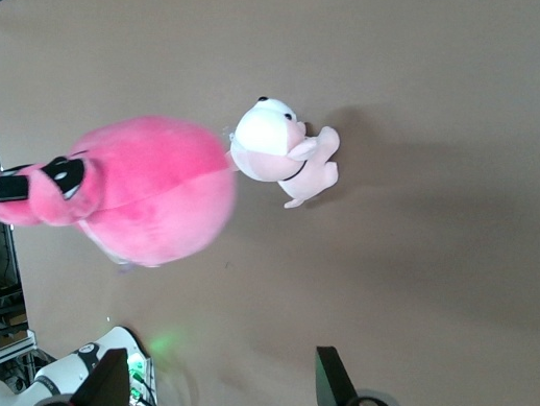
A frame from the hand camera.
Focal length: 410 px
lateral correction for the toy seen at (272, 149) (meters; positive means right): +0.046
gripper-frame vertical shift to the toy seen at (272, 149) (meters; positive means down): -0.100
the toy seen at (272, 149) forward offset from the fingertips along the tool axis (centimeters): 38.2
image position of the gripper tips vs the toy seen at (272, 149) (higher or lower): lower
